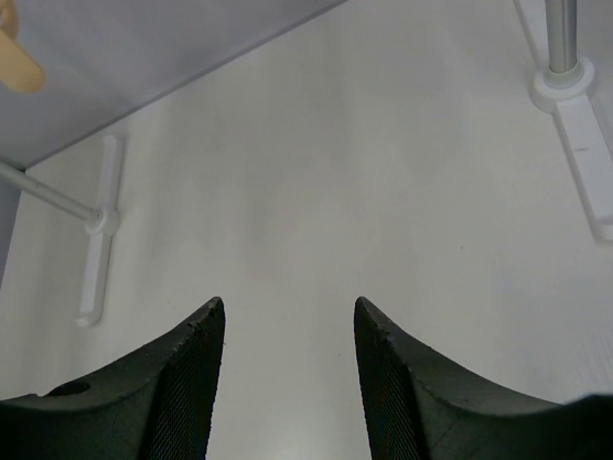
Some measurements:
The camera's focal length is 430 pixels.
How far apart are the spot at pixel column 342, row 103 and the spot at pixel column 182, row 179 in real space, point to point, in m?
0.291 m.
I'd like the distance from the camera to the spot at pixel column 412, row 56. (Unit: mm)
596 mm.
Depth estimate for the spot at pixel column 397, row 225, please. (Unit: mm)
510 mm.
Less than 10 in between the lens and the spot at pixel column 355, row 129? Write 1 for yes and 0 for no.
0
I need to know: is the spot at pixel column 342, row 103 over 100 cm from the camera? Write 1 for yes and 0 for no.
0
